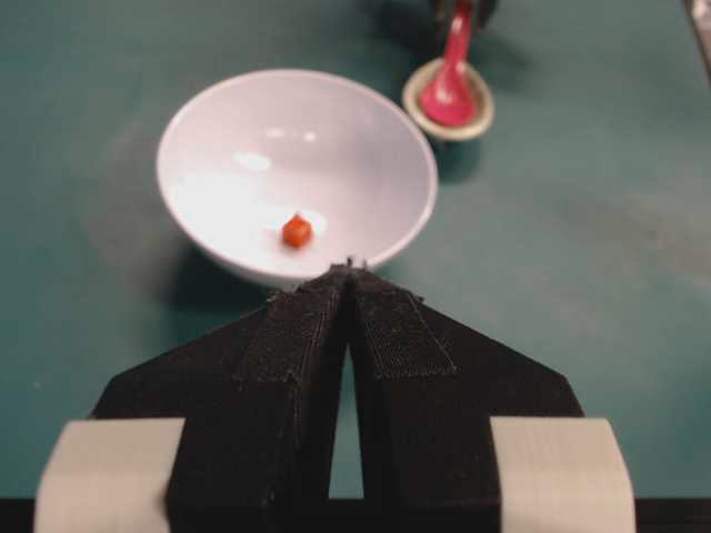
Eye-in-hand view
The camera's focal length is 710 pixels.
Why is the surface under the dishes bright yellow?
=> The surface isn't yellow; it is a dark green or teal colour.
Depth estimate for point (264, 222), please.
=> About 12.1 in
From the camera's point of view, is point (87, 26) or the cube near (297, 232) farther away?
=> Point (87, 26)
Is the spoon near (450, 83) nearer to the point the photo was taken from than the bowl near (201, 146)? Write 1 for yes and 0 for no.
=> 0
How far is the spoon near (450, 83) from the bowl near (201, 146)?
=> About 5.4 in
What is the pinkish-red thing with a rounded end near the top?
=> It looks like a spoon.
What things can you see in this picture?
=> There is a large white bowl with a small orange-red object in it, a small cream-coloured cup or bowl holding a pinkish-red spoon, and black gripper fingers over a green surface.
